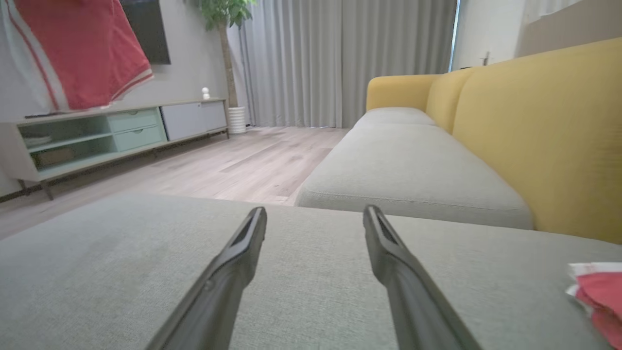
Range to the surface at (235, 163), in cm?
about 208.1 centimetres
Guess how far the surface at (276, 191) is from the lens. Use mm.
about 1469 millimetres
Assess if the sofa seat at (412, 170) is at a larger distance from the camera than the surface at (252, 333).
yes
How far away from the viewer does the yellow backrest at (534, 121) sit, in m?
about 0.577 metres
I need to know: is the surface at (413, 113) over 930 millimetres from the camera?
yes
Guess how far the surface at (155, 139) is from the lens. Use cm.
about 213.7 centimetres
